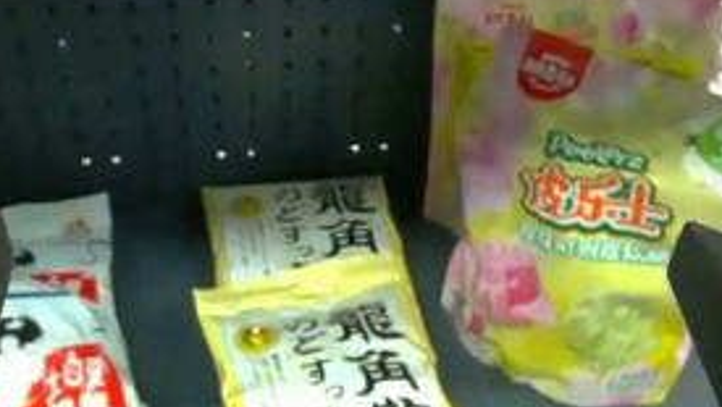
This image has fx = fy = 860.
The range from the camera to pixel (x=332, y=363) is 0.487 m.
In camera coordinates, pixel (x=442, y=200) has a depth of 0.601 m.
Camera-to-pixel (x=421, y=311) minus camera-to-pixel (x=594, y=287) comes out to 0.088 m.
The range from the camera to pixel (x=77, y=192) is 0.601 m.
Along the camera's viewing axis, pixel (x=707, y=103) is 0.443 m out.
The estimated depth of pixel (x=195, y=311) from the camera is 0.537 m.
